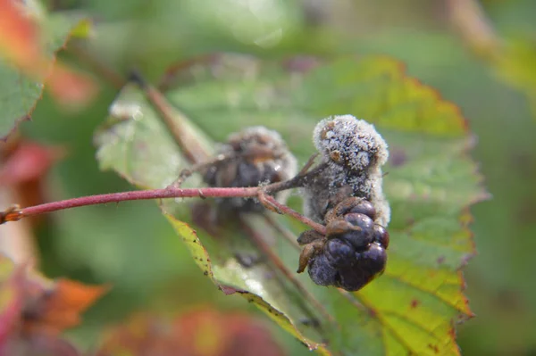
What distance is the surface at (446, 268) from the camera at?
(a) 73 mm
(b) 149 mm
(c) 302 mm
(b)
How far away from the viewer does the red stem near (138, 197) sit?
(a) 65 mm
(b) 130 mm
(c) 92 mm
(b)
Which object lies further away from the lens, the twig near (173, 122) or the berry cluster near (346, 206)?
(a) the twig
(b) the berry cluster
(a)
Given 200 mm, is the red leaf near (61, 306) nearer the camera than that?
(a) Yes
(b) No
(a)
